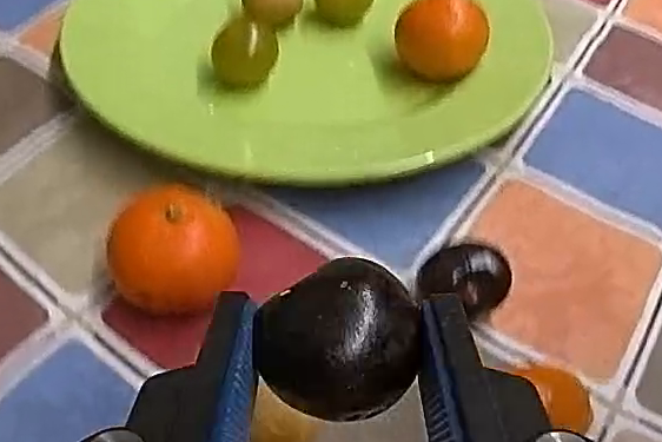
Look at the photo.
Q1. Explaining to a person looking back at the camera: is the orange near (x=439, y=34) on their right or left relative to the dark avocado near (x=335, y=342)?
A1. left

Q2. In a horizontally flipped print of this photo, which half, right or left, should you tell a friend to check for the orange near (x=439, y=34)?
A2. left

Q3. Measuring distance in pixels from the image's bottom edge, which of the dark avocado or the orange near (x=439, y=34) is closer?
A3. the dark avocado

